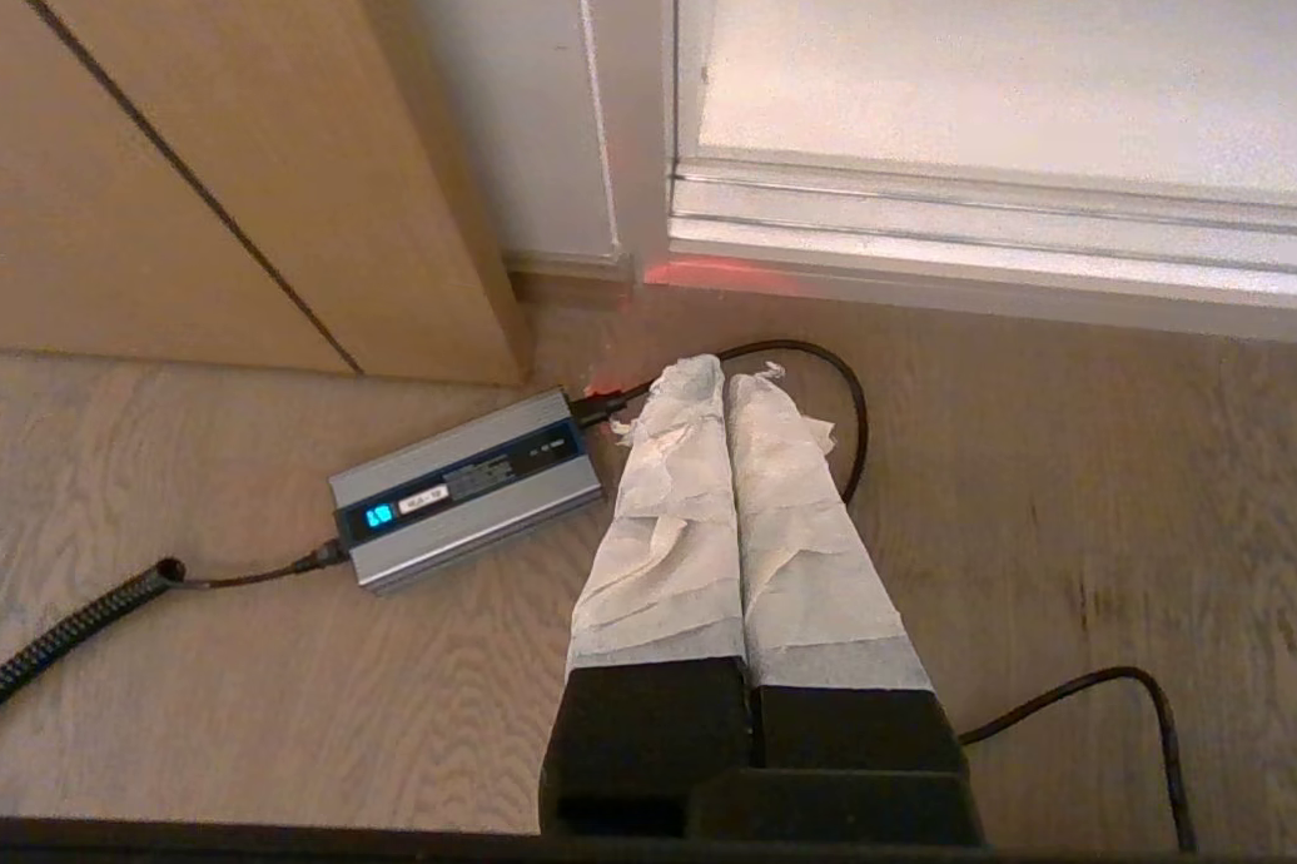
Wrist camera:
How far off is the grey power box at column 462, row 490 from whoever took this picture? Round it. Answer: 71 cm
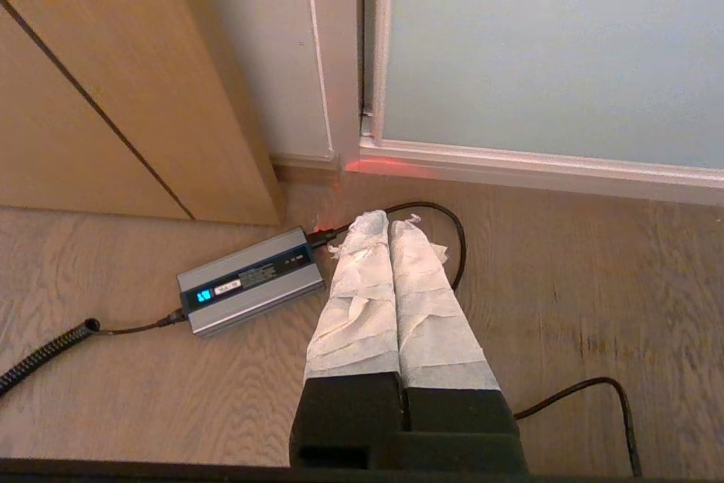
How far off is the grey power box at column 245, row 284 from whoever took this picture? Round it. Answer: 70 cm
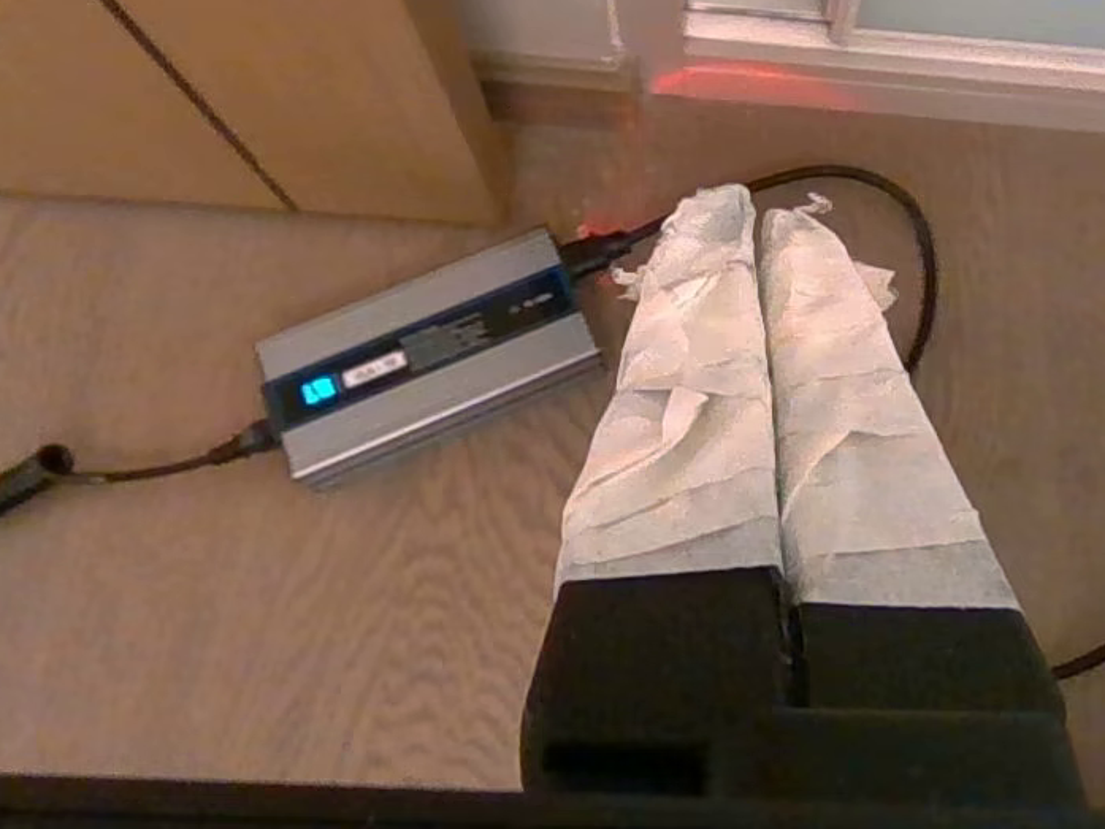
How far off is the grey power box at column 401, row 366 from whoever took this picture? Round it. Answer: 70 cm
